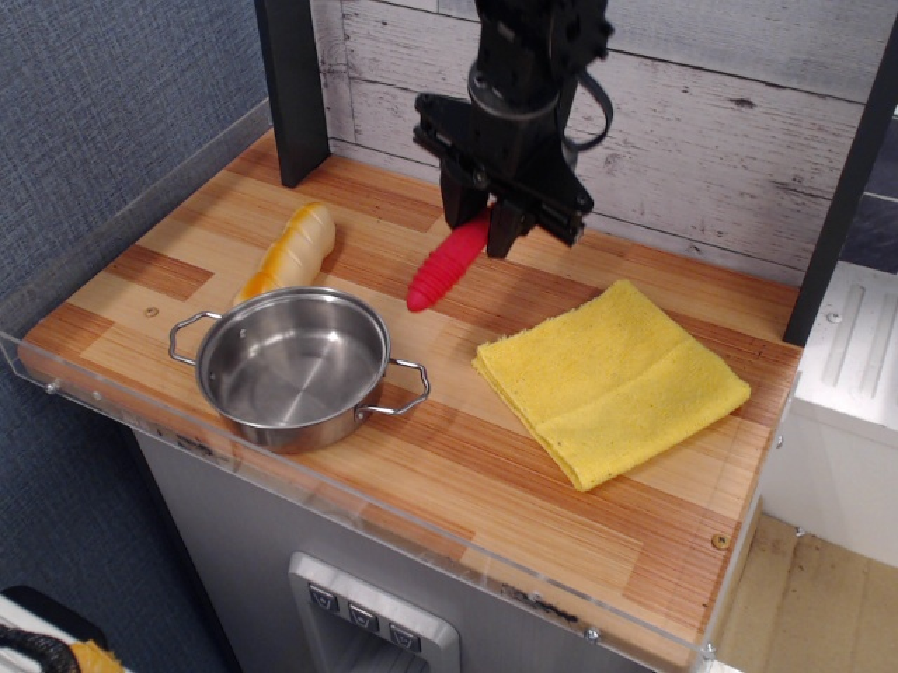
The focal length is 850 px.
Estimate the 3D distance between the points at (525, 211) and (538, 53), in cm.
9.0
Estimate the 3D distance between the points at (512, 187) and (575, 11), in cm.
11.5
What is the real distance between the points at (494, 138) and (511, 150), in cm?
1.0
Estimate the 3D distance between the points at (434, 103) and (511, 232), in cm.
7.3
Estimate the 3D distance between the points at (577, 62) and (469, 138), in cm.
6.9
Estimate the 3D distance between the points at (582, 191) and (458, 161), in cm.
6.4
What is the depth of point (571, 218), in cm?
40.1
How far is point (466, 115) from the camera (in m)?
0.413
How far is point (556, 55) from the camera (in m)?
0.326
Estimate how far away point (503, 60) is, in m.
0.345
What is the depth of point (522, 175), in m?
0.398
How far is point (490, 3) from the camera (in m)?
0.347
